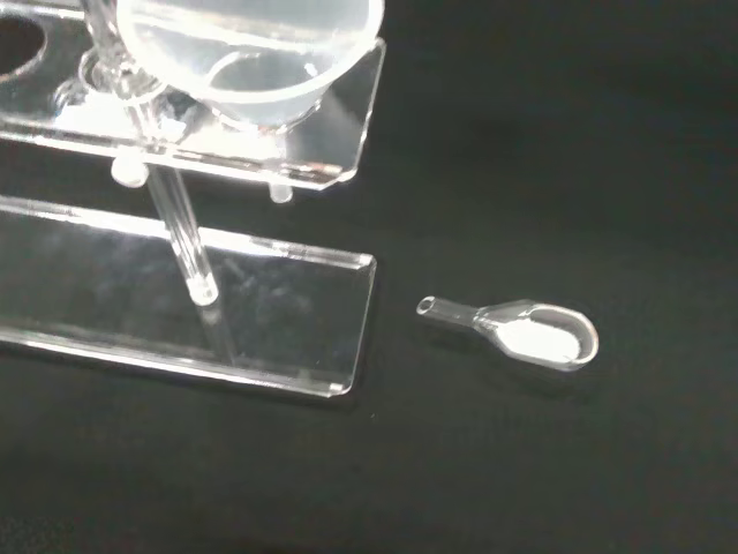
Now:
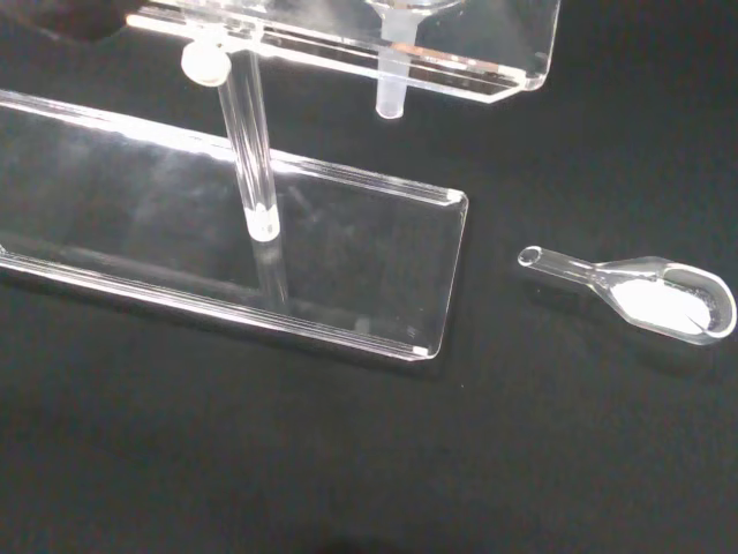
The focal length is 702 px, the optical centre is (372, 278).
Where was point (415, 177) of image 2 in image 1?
[334, 245]
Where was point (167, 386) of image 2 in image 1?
[123, 428]
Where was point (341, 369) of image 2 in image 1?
[270, 407]
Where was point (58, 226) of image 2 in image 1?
[33, 302]
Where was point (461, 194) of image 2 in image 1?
[371, 258]
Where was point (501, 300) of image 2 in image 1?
[404, 343]
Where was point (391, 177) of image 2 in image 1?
[312, 247]
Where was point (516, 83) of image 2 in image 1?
[334, 176]
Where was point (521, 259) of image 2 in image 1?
[419, 308]
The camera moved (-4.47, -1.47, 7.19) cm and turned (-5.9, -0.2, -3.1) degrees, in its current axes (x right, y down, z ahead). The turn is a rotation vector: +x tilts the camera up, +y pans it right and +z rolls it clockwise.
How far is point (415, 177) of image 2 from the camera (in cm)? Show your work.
Match in image 1: (334, 245)
Lens distortion: small
Without the rotation = (334, 245) rotated by (5.9, 0.2, 3.1) degrees = (340, 170)
Shift in x = 340 - 415 = -75 px
Pixels from centre = 340 - 372 = -32 px
Depth = (focal length * move right - pixels from centre * move ahead) / shift = (702 * (-4.47) - (-32) * 7.19) / (-75) = (-3137.94 - (-230.08)) / (-75) = -2907.86 / (-75) = 38.8 cm
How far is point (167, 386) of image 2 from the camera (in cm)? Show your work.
Match in image 1: (123, 428)
Lens distortion: small
Without the rotation = (123, 428) rotated by (5.9, 0.2, 3.1) degrees = (124, 340)
Shift in y = 340 - 386 = -46 px
Pixels from centre = 340 - 278 = 62 px
Depth = (focal length * move down - pixels from centre * move ahead) / shift = (702 * (-1.47) - 62 * 7.19) / (-46) = (-1031.94 - 445.78) / (-46) = -1477.72 / (-46) = 32.1 cm
